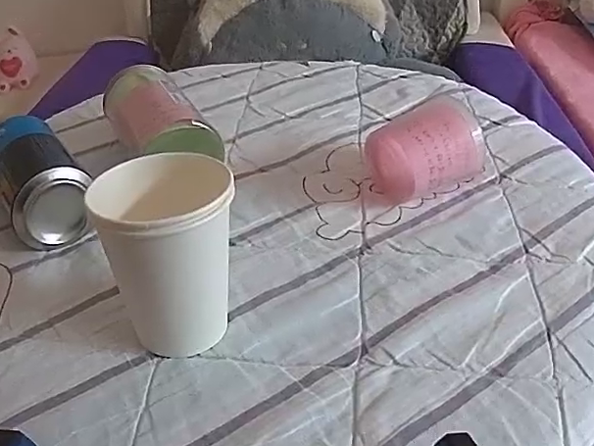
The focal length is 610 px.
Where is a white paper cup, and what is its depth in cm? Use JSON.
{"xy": [166, 256], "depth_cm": 28.3}
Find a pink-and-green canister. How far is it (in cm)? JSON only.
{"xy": [159, 114], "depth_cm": 43.4}
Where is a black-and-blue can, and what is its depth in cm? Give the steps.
Location: (38, 182)
Opposite edges: (3, 199), (78, 164)
Apparent span = sqrt((78 - 3)^2 + (199 - 164)^2) = 83 px
Real span: about 5.7 cm
Distance from the camera = focal length * real span / apparent span = 610 * 5.7 / 83 = 41.9 cm
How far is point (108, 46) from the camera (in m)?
1.22
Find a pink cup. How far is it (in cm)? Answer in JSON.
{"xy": [423, 148], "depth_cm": 39.1}
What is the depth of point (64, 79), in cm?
109.6
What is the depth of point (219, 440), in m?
0.29
